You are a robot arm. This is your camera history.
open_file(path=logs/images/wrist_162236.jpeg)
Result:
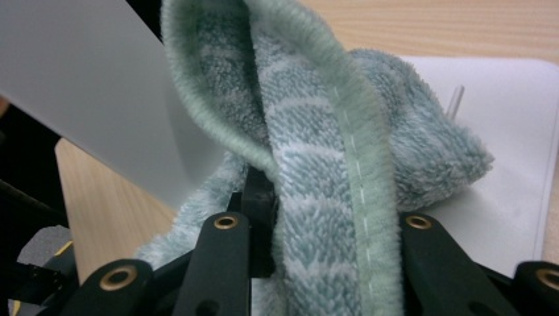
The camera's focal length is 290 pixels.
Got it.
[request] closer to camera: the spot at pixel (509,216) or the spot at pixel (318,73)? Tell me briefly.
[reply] The spot at pixel (318,73), I think.
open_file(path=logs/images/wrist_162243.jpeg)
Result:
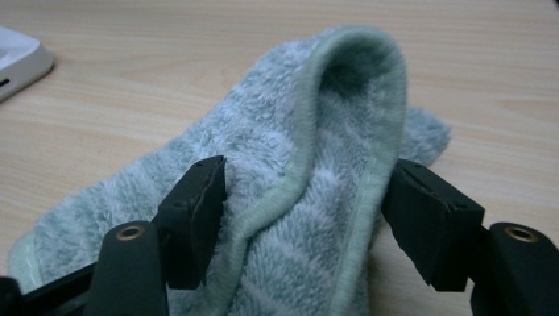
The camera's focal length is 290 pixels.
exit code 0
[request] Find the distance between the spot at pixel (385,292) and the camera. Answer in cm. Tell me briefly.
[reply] Depth: 10.6 cm.
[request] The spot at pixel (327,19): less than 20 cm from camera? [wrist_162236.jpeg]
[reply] No
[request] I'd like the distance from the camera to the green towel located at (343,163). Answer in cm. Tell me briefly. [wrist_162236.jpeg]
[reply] Estimated at 6.9 cm.
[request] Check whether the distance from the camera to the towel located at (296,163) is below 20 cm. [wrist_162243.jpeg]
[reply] Yes
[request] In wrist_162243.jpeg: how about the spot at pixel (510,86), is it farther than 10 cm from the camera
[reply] Yes
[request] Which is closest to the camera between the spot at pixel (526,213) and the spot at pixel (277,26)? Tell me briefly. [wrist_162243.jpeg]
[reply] Should be the spot at pixel (526,213).
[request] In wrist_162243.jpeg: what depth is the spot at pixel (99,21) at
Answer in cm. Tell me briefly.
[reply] Depth: 25.7 cm.
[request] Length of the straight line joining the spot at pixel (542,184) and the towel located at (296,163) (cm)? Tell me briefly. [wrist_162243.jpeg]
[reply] About 12.1 cm, straight-line.
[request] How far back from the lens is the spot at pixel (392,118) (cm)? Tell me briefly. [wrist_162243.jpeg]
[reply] 8.7 cm, roughly.
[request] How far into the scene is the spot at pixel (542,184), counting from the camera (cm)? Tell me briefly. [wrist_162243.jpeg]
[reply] I'd estimate 12.8 cm.
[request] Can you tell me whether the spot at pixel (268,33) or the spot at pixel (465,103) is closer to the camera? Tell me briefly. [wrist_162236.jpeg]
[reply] That would be the spot at pixel (268,33).
